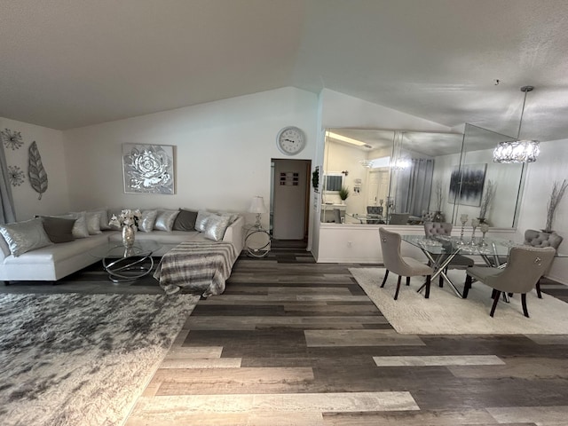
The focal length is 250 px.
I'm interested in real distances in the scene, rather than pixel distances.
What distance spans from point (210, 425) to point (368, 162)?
14.4ft

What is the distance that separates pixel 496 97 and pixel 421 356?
3490 mm

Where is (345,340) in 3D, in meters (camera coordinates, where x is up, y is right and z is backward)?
(-1.26, 0.61, -2.45)

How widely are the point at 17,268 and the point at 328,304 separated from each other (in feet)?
13.5

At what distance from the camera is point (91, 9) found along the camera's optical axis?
7.08ft

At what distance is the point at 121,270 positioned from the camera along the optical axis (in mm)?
3912

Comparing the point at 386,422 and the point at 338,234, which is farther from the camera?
the point at 338,234

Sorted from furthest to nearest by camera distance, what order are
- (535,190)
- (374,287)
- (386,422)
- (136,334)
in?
(535,190) > (374,287) > (136,334) > (386,422)

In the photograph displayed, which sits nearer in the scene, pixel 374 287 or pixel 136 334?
pixel 136 334

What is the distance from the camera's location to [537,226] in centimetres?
452

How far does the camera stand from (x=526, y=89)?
9.69 feet

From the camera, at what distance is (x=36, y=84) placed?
3141 mm

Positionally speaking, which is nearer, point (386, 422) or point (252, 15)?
point (386, 422)

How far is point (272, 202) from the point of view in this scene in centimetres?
635

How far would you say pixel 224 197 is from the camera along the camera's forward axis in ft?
17.5

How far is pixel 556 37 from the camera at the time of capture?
2.09 metres

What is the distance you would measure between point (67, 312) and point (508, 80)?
5.65m

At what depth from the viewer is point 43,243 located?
353cm

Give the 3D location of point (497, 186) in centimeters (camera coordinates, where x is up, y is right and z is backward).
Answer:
(51, 415, -482)

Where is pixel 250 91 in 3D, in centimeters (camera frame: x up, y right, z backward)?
(244, -67, -498)

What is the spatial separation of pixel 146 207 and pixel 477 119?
6.47 meters

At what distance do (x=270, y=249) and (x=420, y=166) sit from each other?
3444 millimetres

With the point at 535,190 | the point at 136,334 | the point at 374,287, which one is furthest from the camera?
the point at 535,190
